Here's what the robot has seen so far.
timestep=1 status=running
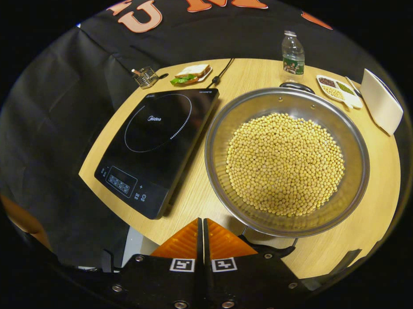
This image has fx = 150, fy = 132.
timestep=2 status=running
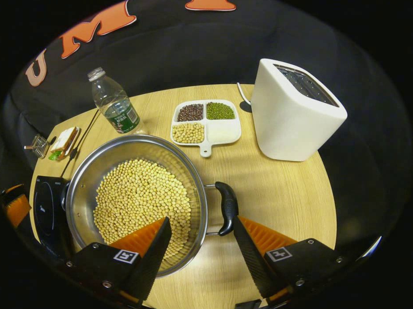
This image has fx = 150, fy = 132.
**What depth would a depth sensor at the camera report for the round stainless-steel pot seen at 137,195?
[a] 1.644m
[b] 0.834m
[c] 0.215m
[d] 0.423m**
c

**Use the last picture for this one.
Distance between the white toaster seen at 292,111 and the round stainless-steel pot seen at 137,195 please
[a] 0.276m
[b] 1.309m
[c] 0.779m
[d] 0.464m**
a

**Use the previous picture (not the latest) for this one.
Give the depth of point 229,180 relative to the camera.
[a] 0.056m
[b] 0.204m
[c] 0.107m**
b

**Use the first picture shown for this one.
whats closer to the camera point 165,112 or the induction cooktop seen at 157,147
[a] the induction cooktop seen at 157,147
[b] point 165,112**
a

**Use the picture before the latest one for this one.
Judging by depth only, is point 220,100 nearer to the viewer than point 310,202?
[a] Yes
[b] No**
b

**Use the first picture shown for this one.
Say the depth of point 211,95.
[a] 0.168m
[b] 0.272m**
b

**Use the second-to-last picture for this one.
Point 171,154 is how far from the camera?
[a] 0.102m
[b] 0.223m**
b

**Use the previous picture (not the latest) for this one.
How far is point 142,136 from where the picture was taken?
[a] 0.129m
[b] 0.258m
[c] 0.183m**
b

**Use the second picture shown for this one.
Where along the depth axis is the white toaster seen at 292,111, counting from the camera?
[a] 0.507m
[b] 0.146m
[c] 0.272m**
b

